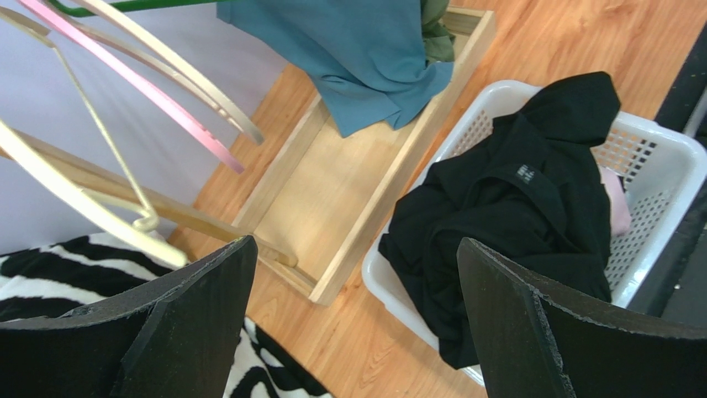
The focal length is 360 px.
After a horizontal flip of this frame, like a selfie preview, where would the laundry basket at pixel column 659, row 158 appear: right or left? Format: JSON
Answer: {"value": "left"}
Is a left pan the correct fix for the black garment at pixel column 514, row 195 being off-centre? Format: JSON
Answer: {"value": "no"}
